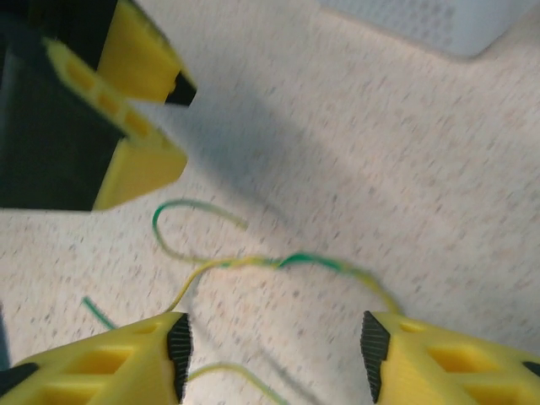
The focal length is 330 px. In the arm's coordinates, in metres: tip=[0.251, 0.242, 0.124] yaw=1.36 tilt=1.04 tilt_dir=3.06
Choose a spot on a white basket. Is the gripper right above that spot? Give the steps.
White basket: at (456, 27)
Going straight down, the gripper lands at: (319, 371)
Gap right in the picture ≈ 0.126 m
Gap up in the picture ≈ 0.221 m
Picture right, in the arm's axes = (cos(yaw), sin(yaw)) = (cos(1.36), sin(1.36)) = (0.209, 0.978)
Picture up, in the arm's axes = (-sin(yaw), cos(yaw)) = (-0.978, 0.209)
Move = gap right × picture right + gap up × picture up = 0.126 × (0.209, 0.978) + 0.221 × (-0.978, 0.209) = (-0.190, 0.169) m
Goal = tip + move = (0.251, 0.242) + (-0.190, 0.169) = (0.061, 0.411) m
Length of the move = √((-0.190)² + 0.169²) = 0.254 m
Lined up (within 0.02 m)? 0.254 ≥ 0.02, so no
